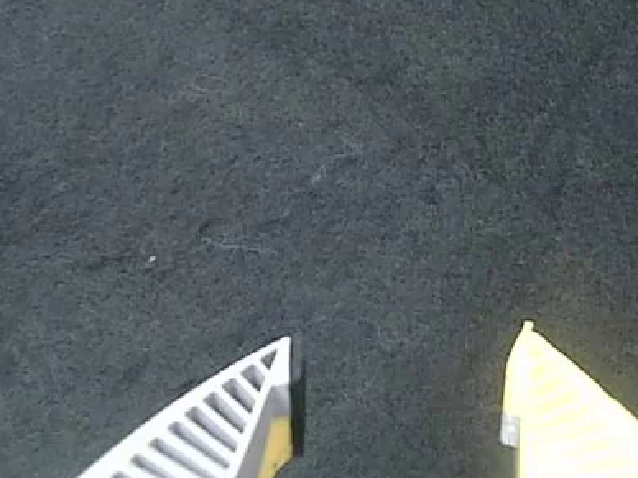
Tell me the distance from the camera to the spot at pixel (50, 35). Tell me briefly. About 23.4 centimetres from the camera.
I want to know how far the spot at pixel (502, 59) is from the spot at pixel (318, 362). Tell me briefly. Somewhere around 11.7 centimetres.
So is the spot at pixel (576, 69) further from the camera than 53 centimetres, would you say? No
